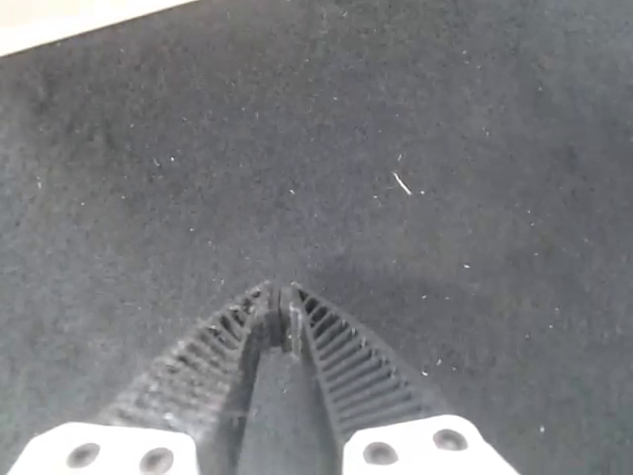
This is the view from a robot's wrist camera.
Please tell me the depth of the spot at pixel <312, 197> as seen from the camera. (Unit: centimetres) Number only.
14.4
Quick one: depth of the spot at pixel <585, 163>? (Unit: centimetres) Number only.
14.4
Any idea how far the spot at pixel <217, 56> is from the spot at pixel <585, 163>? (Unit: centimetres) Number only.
12.5
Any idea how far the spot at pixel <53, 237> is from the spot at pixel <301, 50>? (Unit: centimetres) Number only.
10.1
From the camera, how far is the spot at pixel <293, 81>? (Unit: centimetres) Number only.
14.9
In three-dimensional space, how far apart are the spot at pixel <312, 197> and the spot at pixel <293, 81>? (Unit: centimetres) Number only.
3.9
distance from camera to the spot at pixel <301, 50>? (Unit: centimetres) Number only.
15.0
